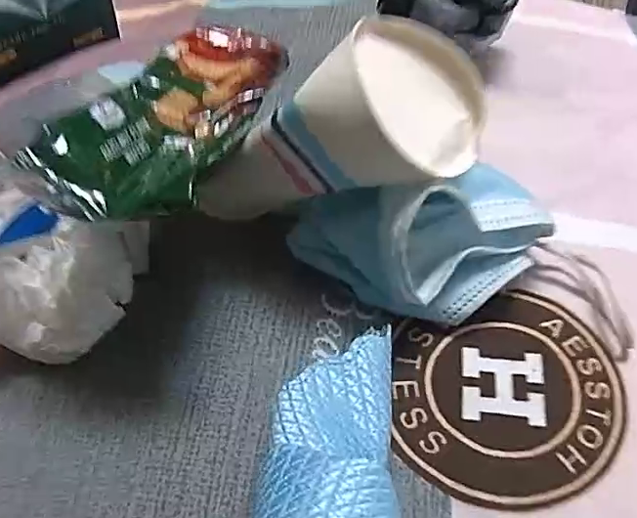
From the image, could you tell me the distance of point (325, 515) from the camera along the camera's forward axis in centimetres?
10.5

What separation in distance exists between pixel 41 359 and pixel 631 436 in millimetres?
190

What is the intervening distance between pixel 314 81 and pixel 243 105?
0.133 ft

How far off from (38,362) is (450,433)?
137mm

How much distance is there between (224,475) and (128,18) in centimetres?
32.2

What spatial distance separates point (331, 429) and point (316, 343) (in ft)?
0.187

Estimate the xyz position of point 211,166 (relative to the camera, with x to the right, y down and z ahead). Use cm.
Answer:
(-3.3, -3.0, 18.5)

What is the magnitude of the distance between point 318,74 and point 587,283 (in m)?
0.119

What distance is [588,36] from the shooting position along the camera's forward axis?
1.137 ft

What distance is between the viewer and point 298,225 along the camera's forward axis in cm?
19.8

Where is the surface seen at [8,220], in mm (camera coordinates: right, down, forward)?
(-115, -20, 206)

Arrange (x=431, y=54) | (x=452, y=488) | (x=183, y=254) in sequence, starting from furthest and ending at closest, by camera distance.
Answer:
(x=183, y=254) > (x=431, y=54) > (x=452, y=488)

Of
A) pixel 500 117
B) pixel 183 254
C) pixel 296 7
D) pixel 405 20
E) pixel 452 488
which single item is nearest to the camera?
pixel 452 488

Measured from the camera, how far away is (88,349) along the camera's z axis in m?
0.180

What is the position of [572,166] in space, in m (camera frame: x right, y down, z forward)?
(0.110, -0.045, 0.249)

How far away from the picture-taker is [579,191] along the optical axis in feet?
0.781

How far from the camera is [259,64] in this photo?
0.751 ft

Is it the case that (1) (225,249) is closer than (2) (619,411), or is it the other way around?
(2) (619,411)

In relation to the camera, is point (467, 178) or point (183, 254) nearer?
point (467, 178)

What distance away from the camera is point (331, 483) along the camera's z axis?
112 millimetres

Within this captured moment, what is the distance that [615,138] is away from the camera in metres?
0.266

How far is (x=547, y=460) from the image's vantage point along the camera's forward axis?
0.158 m

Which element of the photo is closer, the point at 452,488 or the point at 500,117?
the point at 452,488
